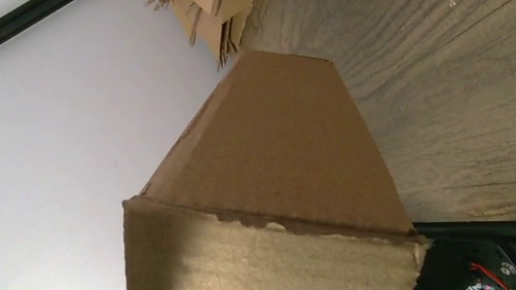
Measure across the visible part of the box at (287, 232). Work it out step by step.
Real size ≈ 4.8 cm
Endpoints: (125, 234), (413, 232)
Apparent size = sqrt((413 - 125)^2 + (234 - 232)^2) = 288 px
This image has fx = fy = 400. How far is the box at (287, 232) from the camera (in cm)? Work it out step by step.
Distance from the camera = focal length * real size / apparent size = 400 * 4.8 / 288 = 6.7 cm
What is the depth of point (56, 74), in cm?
79.3
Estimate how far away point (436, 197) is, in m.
0.480
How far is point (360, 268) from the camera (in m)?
0.065
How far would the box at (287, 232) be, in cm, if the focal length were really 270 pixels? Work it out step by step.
Distance from the camera = focal length * real size / apparent size = 270 * 4.8 / 288 = 4.5 cm
